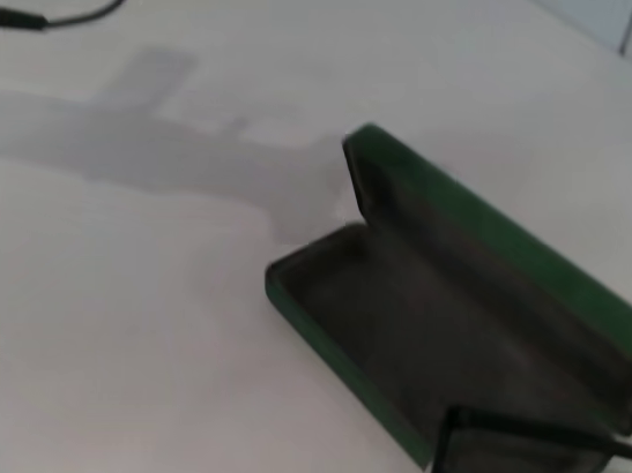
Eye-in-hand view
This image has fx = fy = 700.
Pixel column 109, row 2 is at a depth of 0.50 m.
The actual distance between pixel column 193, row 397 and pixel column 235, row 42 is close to 0.27 m.
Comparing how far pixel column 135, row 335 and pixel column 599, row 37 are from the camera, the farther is pixel column 599, row 37.
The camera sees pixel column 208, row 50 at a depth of 0.46 m.
